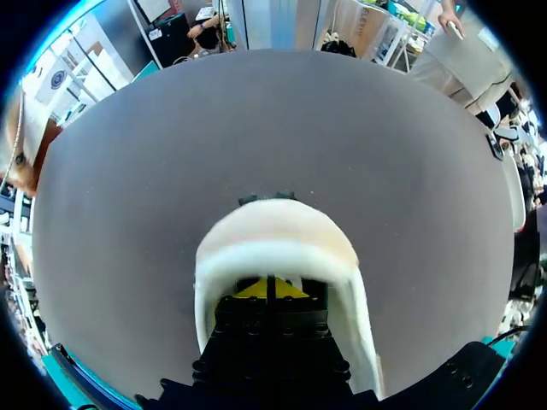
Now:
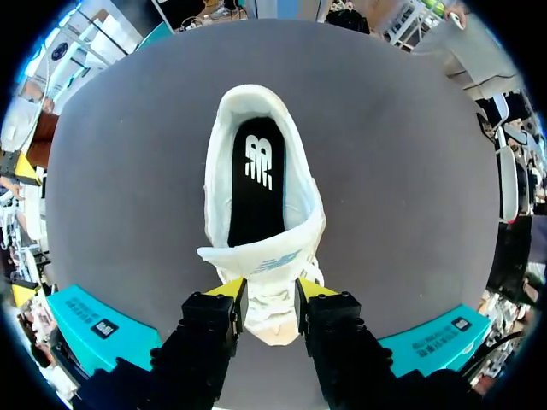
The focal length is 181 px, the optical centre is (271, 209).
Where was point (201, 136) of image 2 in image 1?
[185, 234]
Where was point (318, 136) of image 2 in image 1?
[357, 228]
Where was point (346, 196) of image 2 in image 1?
[390, 300]
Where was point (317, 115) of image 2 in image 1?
[353, 195]
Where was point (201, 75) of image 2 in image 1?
[181, 131]
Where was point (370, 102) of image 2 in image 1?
[409, 162]
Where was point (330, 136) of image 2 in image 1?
[371, 225]
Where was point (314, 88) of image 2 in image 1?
[344, 149]
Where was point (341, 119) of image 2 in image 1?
[382, 195]
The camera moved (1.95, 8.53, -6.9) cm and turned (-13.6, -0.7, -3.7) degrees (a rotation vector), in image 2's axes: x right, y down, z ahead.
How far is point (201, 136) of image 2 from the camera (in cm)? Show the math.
In image 1: (185, 234)
Lens distortion: too large to triangulate
Depth ≈ 23.0 cm
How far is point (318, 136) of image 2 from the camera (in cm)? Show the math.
In image 1: (357, 228)
Lens distortion: too large to triangulate
Depth ≈ 22.6 cm
